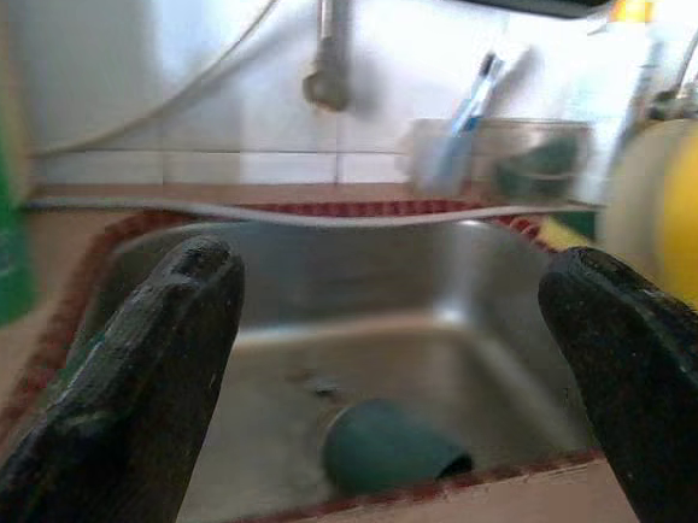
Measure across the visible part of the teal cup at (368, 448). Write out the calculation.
True size ~ 8.9 cm
Edges: (322, 460), (438, 431)
Apparent size = sqrt((438 - 322)**2 + (460 - 431)**2) = 120 px
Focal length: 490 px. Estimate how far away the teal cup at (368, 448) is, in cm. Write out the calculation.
Depth = focal length * true size / apparent size = 490 * 8.9 / 120 = 36.3 cm
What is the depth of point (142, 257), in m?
0.42
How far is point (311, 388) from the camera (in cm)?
48.3
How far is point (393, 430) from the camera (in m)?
0.37
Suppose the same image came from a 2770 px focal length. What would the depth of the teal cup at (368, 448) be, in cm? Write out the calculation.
Depth = focal length * true size / apparent size = 2770 * 8.9 / 120 = 205.4 cm
